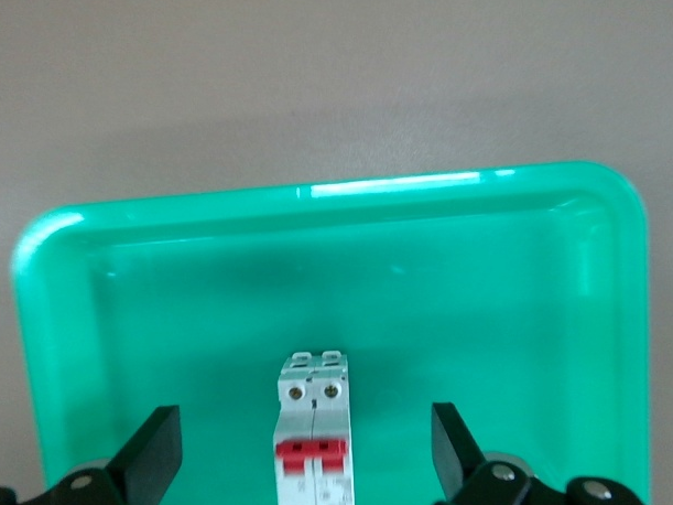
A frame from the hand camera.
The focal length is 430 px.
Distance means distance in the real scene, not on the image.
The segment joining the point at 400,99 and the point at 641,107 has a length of 13.5 centimeters.
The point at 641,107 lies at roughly 23.7 centimeters from the camera.
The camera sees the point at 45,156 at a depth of 24.3 centimeters.
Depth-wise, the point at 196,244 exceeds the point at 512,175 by 3.4 centimeters.
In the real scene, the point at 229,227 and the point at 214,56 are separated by 9.6 centimeters, point to point.
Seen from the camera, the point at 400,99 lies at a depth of 23.8 centimeters.
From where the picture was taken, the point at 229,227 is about 23.5 centimeters away.
